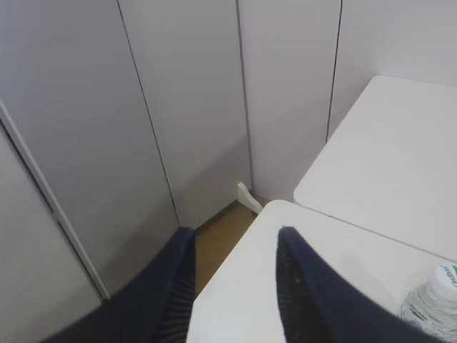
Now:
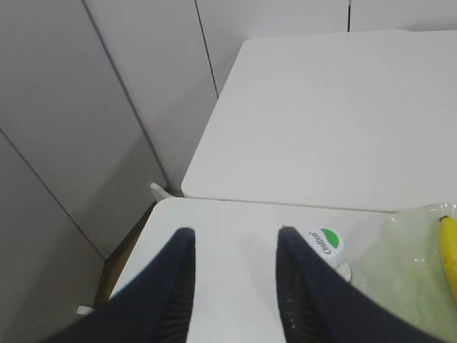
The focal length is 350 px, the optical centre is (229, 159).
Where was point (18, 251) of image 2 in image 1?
[129, 205]
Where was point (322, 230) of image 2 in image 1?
[452, 266]
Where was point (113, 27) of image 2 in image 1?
[255, 37]
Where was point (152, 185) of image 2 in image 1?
[239, 184]
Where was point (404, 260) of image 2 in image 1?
out of view
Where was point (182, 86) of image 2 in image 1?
[297, 103]
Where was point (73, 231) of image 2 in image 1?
[168, 202]
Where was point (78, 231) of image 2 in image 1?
[172, 204]
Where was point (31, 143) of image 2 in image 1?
[162, 120]
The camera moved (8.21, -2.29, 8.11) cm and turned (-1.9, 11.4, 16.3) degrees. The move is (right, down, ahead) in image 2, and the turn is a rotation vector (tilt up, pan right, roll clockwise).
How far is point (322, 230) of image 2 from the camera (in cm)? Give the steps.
In image 1: (452, 266)
Lens distortion: small
Without the rotation = (452, 266) rotated by (1.9, -11.4, -16.3) degrees = (380, 193)
Shift in x = 380 − 322 = 58 px
Pixels from centre = 380 − 229 = 151 px
Depth = (focal length × move right − pixels from centre × move ahead) / shift = (350 × 8.21 − 151 × 8.11) / 58 = (2873.5 − 1224.61) / 58 = 1648.89 / 58 = 28.4 cm
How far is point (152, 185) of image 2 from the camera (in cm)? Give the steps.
In image 1: (239, 184)
Lens distortion: small
Without the rotation = (239, 184) rotated by (1.9, -11.4, -16.3) degrees = (175, 179)
Shift in x = 175 − 152 = 23 px
Pixels from centre = 175 − 229 = -54 px
Depth = (focal length × move right − pixels from centre × move ahead) / shift = (350 × 8.21 − (-54) × 8.11) / 23 = (2873.5 − (-437.94)) / 23 = 3311.44 / 23 = 144.0 cm
